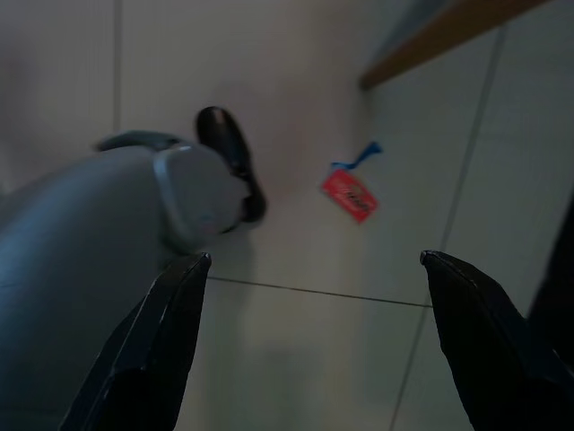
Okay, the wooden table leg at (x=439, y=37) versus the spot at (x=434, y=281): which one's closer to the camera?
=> the spot at (x=434, y=281)
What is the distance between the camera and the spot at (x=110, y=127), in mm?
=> 574 mm
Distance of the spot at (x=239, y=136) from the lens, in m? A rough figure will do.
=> 0.58 m
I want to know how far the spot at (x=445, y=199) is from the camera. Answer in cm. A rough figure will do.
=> 63 cm
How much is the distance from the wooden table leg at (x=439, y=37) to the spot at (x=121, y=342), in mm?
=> 356 mm
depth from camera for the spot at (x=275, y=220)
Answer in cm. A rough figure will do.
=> 63 cm
